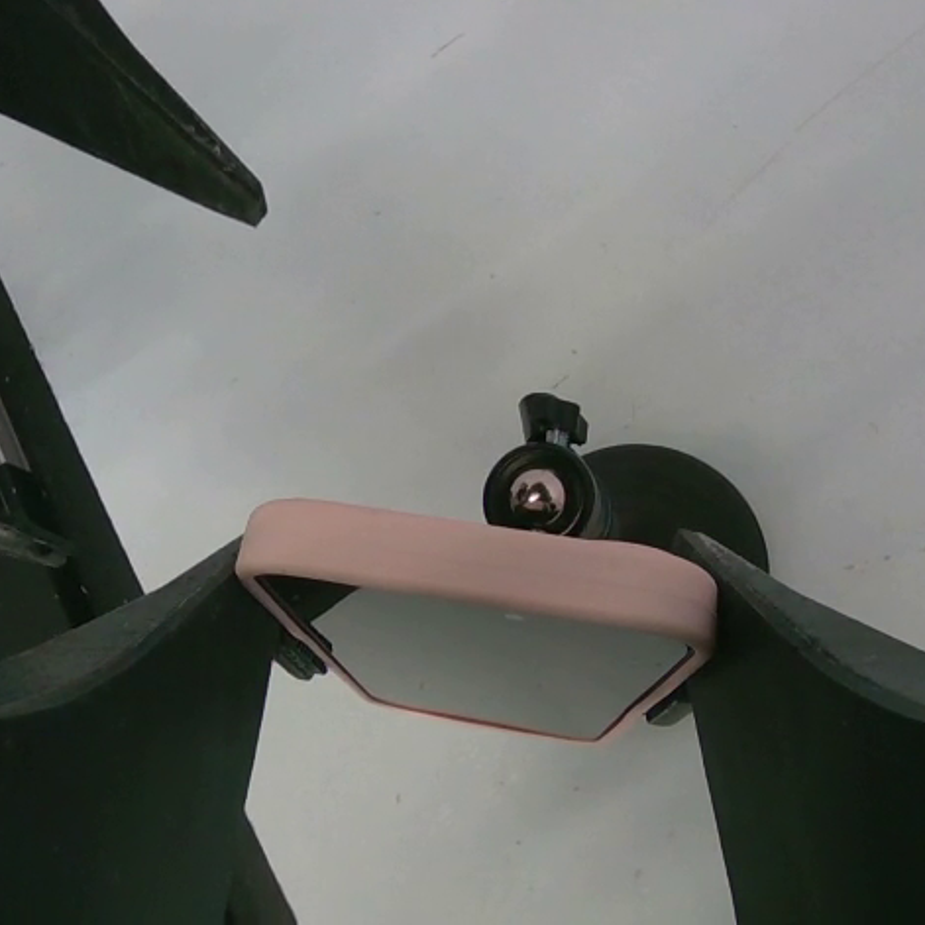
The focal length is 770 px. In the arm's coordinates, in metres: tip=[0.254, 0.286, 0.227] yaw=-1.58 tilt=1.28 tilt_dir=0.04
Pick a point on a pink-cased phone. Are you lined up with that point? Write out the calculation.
Pink-cased phone: pixel (472, 621)
Where the gripper would land, going straight down: (577, 672)
Error right in the image ≈ 0.004 m
Error up in the image ≈ -0.020 m, after correcting for the viewing angle (in raw pixels, the point is above the landing spot)
Image right, in the arm's axes = (cos(yaw), sin(yaw)) = (cos(-1.58), sin(-1.58)) = (-0.009, -1.000)
Image up, in the arm's axes = (-sin(yaw), cos(yaw)) = (1.000, -0.009)
Move = error right × image right + error up × image up = 0.004 × (-0.009, -1.000) + (-0.020) × (1.000, -0.009) = (-0.020, -0.004) m
New position = tip + move = (0.254, 0.286) + (-0.020, -0.004) = (0.234, 0.282) m
Distance to move = √((-0.020)² + (-0.004)²) = 0.02040 m
Lined up (within 0.02 m)? 0.02040 ≥ 0.02, so no
